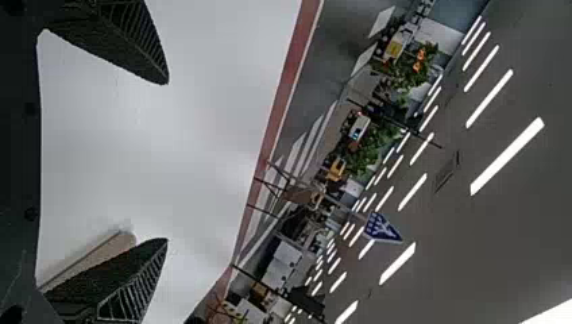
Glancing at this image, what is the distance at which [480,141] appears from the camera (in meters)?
4.851

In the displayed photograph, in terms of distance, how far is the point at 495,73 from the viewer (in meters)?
5.897

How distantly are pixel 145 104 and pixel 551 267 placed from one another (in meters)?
3.180

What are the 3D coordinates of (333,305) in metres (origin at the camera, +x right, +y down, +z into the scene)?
(1.201, 3.658, 7.334)

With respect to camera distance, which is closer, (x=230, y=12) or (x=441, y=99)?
(x=230, y=12)

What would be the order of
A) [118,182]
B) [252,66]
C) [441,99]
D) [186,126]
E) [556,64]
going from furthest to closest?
[441,99] → [556,64] → [252,66] → [186,126] → [118,182]

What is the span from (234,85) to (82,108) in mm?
237

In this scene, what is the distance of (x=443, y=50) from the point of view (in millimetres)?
9651

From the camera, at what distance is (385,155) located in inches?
400.77

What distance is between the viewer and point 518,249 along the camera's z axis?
276.6 cm

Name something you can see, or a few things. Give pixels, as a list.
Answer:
- towel [101, 255]

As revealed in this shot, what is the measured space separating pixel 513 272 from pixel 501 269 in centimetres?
18.0

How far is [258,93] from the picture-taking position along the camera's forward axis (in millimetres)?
538

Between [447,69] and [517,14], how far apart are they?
3.071m

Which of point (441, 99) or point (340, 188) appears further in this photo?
point (340, 188)

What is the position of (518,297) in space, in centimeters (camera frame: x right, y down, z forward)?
(199.6, 117.6, 248.4)

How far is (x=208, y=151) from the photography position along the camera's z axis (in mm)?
483

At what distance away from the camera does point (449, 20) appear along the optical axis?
9.477 meters
